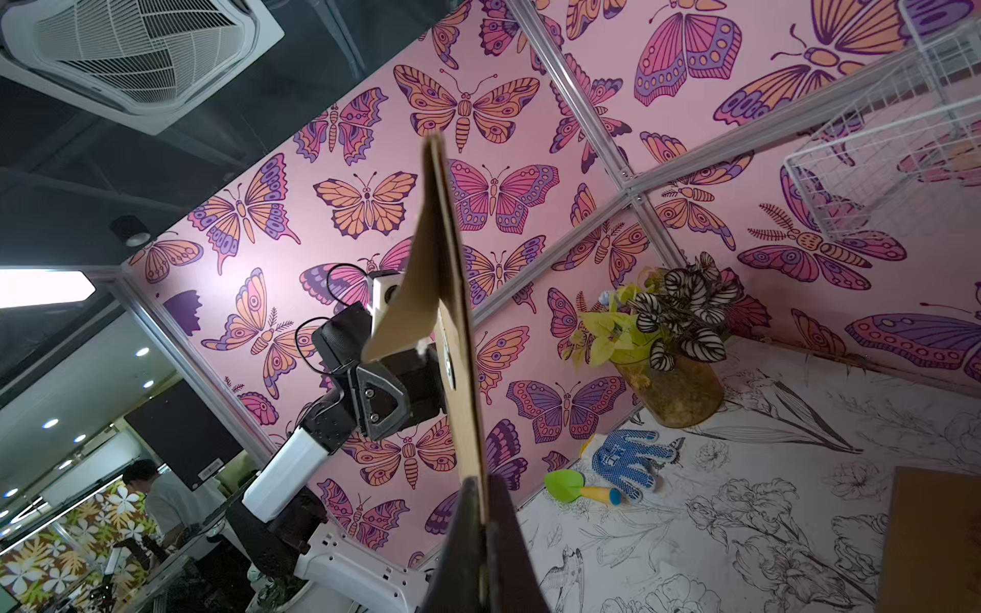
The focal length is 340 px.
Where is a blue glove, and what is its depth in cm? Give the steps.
Position in the image: (631, 452)
Edge pixels: (613, 485), (655, 431)
Apparent size = √((655 − 613)² + (485 − 431)²) = 68 px
True size ≈ 13.4 cm
Distance = focal length × true size ÷ apparent size = 340 × 13.4 ÷ 68 = 67.0 cm
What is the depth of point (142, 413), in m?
0.81
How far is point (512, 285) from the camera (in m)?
0.80
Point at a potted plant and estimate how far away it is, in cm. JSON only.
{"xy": [659, 328], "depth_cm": 57.5}
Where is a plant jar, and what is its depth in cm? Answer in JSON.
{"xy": [679, 394], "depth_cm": 65.4}
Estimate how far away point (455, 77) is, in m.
0.78
